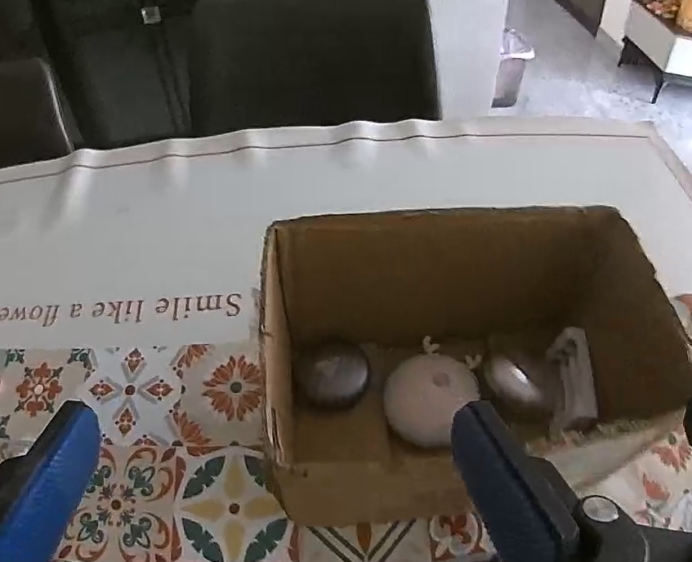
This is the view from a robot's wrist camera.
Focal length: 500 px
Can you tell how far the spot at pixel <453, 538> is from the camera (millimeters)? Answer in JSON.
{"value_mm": 319}
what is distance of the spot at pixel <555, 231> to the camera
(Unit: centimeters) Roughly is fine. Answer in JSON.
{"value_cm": 31}
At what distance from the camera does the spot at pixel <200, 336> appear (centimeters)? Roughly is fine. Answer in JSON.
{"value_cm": 42}
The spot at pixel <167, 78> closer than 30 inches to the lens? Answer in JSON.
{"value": false}
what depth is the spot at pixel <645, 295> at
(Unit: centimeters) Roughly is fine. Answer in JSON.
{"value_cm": 28}
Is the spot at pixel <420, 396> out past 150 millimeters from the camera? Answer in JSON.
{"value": true}
